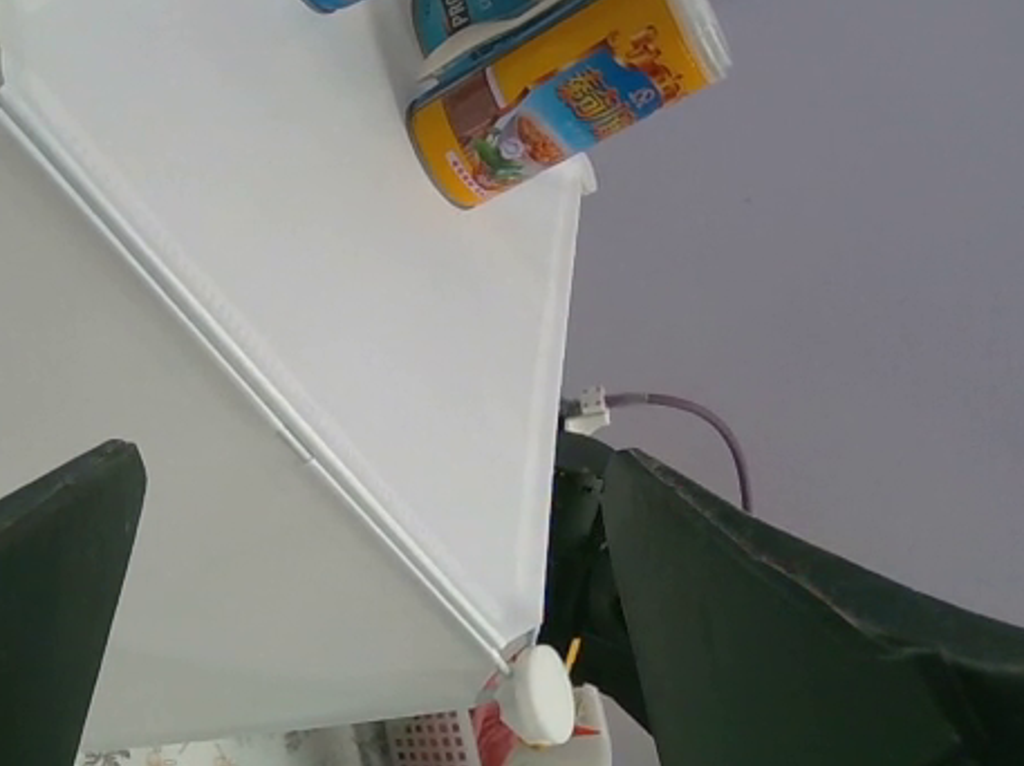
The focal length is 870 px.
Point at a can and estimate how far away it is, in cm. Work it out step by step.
Pixel: (635, 43)
Endpoints: (533, 21), (596, 142)
Span in the image = sqrt((596 - 533)^2 + (142 - 21)^2) = 136 px
Actual span: about 6.3 cm
Depth = focal length * actual span / span in the image = 870 * 6.3 / 136 = 40.3 cm
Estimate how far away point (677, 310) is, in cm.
87.8
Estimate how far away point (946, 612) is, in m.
0.080
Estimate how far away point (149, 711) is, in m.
0.412
